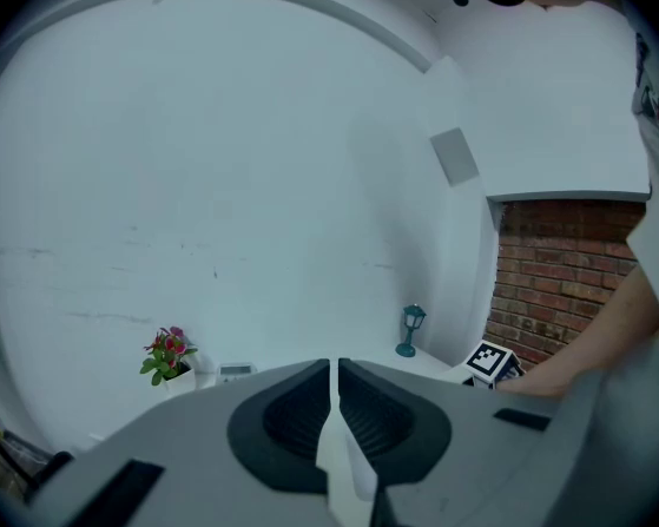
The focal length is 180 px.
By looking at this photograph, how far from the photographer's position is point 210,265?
14.00 inches

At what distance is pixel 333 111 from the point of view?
452mm

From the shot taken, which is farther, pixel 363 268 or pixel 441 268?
pixel 441 268

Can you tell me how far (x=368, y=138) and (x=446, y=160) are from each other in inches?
16.60

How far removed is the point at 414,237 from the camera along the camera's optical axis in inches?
24.45

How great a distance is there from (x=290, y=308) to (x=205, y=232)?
271mm

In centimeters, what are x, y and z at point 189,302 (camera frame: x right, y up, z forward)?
(-31.9, -8.5, 33.6)

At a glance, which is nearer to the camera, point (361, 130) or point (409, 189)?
point (361, 130)

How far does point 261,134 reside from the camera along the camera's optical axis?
1.238 feet

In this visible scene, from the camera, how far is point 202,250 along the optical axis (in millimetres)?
346

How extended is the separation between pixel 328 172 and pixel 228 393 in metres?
0.51

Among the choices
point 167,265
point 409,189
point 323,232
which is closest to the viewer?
point 167,265

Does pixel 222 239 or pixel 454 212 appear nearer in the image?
pixel 222 239

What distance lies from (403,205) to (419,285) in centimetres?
31.3

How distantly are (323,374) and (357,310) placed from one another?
17.95 inches

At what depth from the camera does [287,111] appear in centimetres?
39.6

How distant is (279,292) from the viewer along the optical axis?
1.404 ft

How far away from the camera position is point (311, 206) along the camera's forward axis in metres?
0.45

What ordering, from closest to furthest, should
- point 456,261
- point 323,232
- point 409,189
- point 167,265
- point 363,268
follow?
point 167,265, point 323,232, point 363,268, point 409,189, point 456,261

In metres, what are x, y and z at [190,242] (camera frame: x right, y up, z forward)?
(-0.305, 0.050, 0.333)

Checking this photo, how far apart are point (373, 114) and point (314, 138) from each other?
27.0 cm

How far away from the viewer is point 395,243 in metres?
0.58

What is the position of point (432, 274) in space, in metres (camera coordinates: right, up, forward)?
(0.430, -0.041, 0.685)
